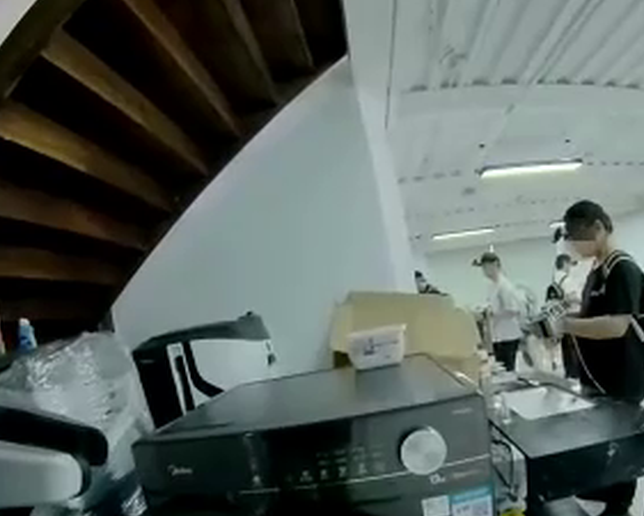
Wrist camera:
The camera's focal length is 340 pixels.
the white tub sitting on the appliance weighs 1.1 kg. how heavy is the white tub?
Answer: the white tub weighs 1.1 kg.
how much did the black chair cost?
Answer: i can't tell what the chair cost from a photo.
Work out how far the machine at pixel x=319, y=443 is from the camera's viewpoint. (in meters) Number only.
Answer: 0.43
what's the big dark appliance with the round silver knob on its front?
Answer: it looks like a washing machine or dryer.
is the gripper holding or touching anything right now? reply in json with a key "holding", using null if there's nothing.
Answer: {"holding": null}
